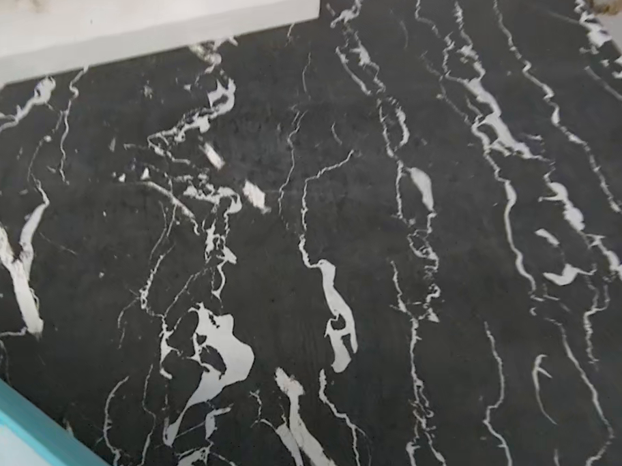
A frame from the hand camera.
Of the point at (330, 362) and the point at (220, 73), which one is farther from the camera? point at (220, 73)
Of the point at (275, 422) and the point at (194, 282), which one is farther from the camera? point at (194, 282)
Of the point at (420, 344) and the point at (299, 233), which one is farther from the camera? point at (299, 233)
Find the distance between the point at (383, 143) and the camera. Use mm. 266
